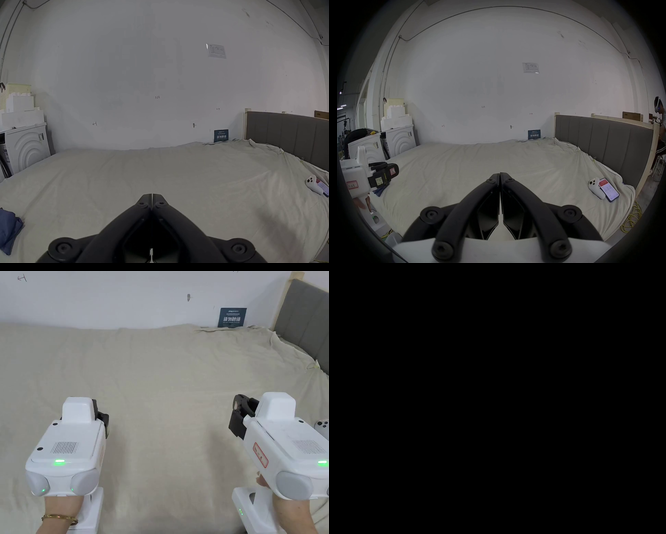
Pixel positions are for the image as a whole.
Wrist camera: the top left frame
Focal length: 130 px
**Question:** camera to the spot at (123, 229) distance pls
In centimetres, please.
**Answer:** 5.6 centimetres

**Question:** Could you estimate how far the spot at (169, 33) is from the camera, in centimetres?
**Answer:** 106.8 centimetres

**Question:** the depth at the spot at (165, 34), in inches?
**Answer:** 42.0 inches

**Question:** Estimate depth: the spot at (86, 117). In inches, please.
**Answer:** 44.0 inches

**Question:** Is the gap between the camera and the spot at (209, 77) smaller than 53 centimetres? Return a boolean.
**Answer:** False

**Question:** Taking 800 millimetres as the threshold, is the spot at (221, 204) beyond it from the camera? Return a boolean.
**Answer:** False

